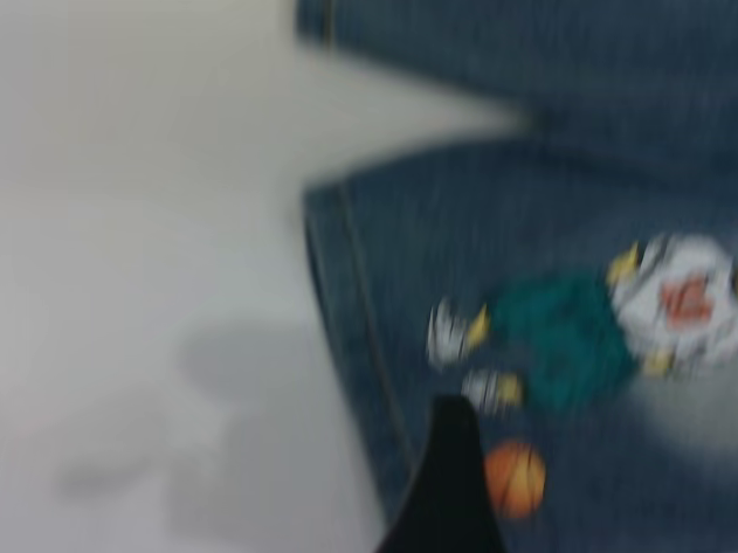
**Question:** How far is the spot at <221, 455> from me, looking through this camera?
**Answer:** Looks like 26.9 centimetres.

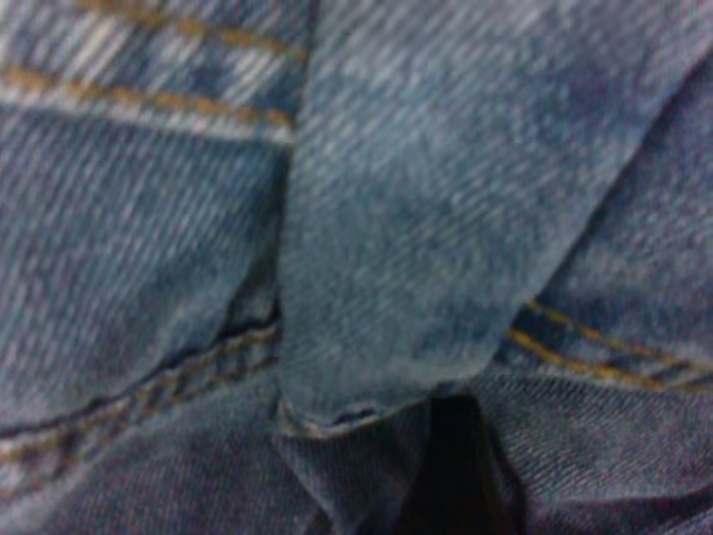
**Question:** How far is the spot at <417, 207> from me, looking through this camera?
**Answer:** Looks like 7.7 centimetres.

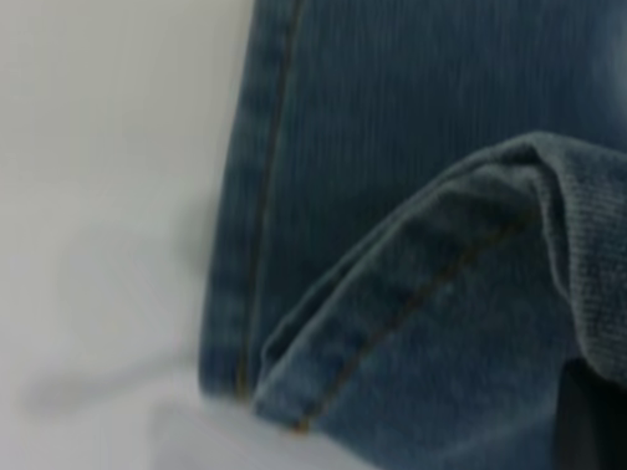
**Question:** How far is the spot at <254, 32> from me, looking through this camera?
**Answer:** Looks like 23.9 centimetres.

